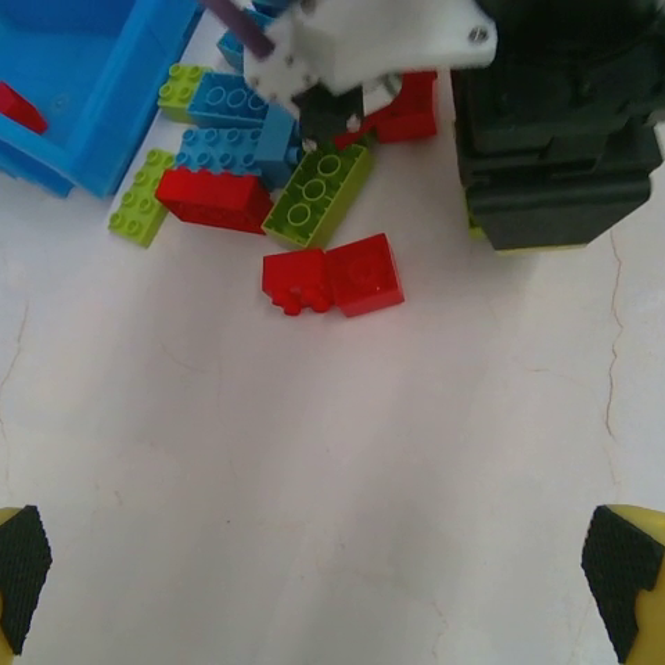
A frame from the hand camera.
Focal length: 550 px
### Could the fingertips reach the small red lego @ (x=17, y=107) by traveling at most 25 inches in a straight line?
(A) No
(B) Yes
(B) Yes

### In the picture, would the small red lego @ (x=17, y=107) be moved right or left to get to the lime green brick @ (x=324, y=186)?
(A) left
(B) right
(B) right

